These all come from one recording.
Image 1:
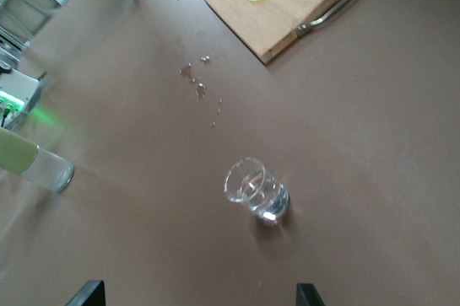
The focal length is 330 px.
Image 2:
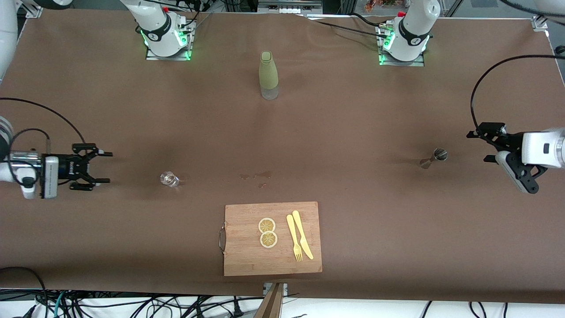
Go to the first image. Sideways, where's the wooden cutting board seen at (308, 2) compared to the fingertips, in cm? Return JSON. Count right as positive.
{"right_cm": 13.4}
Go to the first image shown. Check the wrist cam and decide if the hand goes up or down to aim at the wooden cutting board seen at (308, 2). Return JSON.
{"answer": "up"}
